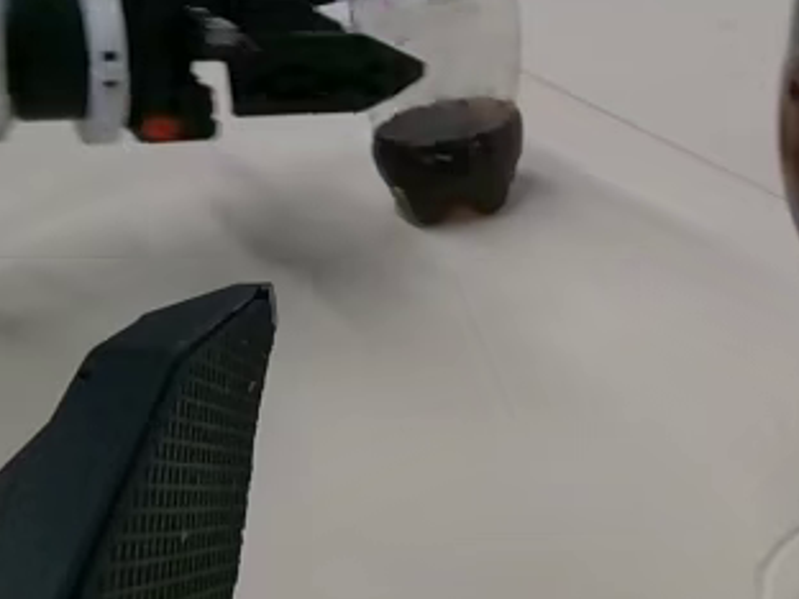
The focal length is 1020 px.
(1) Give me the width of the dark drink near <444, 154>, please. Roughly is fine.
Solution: The dark drink near <444, 154> is approximately 61 millimetres in width.
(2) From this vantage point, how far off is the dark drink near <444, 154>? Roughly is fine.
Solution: From the lens, the dark drink near <444, 154> is about 414 millimetres away.
